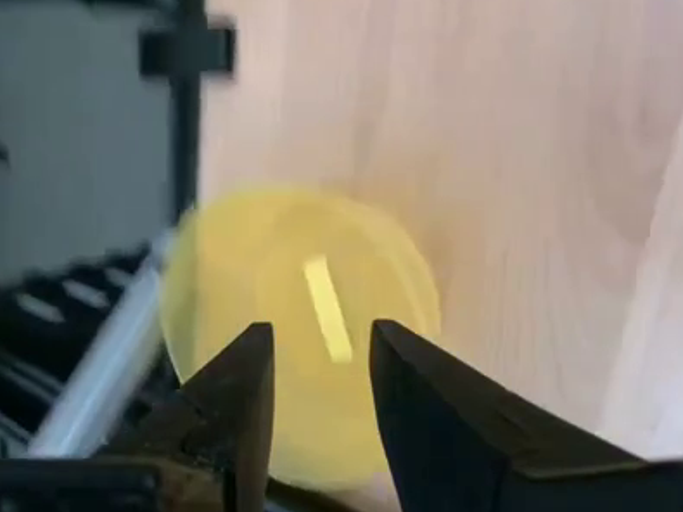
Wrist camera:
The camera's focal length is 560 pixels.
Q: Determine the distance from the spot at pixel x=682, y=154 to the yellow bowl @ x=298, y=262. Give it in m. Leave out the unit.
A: 0.142
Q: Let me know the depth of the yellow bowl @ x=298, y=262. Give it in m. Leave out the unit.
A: 0.248
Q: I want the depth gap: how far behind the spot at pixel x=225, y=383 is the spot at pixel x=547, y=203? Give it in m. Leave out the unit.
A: 0.123
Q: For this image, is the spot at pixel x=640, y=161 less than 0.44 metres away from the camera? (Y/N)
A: Y
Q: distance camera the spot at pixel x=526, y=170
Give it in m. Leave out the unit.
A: 0.199
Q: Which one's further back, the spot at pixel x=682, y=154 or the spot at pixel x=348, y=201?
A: spot at pixel x=348, y=201
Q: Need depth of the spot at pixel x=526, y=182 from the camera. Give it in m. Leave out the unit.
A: 0.200
